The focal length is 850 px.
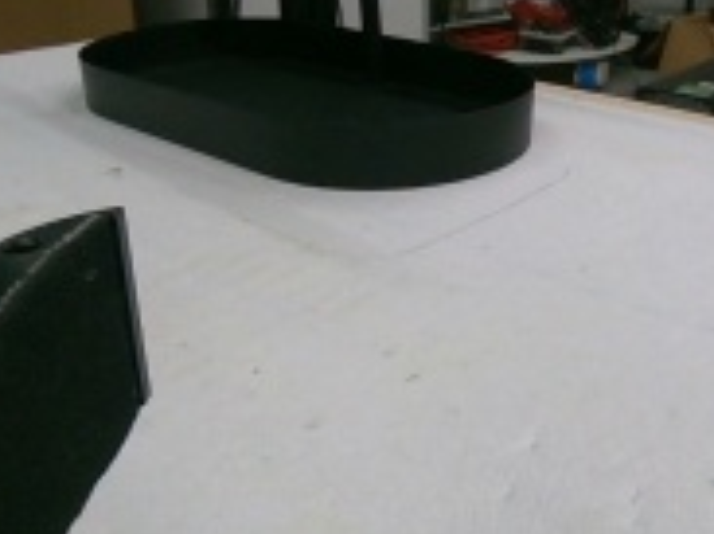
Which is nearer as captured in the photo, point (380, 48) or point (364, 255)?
point (364, 255)

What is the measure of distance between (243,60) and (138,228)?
0.279m

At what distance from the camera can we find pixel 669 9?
342.6 centimetres

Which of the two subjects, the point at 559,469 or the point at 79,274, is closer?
the point at 79,274

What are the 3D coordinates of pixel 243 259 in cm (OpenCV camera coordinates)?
(-4.0, -0.3, 31.3)

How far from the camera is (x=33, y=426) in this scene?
7.5 cm

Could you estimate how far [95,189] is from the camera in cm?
38.6

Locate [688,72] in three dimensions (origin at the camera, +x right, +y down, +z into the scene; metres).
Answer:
(0.714, -0.419, 1.733)

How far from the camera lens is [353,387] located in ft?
0.777

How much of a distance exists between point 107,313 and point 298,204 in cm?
27.1

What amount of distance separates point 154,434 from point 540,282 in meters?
0.133

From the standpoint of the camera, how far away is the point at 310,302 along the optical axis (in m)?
0.282

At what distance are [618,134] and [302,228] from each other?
188 millimetres

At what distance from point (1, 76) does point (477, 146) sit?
0.371m

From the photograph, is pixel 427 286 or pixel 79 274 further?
pixel 427 286

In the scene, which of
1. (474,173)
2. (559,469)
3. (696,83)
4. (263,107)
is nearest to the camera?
(559,469)

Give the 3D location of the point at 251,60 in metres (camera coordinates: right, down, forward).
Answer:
(-0.071, -0.144, 0.592)

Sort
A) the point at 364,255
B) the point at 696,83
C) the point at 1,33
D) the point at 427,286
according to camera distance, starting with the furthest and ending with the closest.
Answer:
1. the point at 1,33
2. the point at 696,83
3. the point at 364,255
4. the point at 427,286

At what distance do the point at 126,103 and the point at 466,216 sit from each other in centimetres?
21.3

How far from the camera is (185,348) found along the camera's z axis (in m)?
0.260

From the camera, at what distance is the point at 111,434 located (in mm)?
91

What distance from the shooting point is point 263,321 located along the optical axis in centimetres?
27.2

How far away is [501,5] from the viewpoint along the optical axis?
10.737 ft
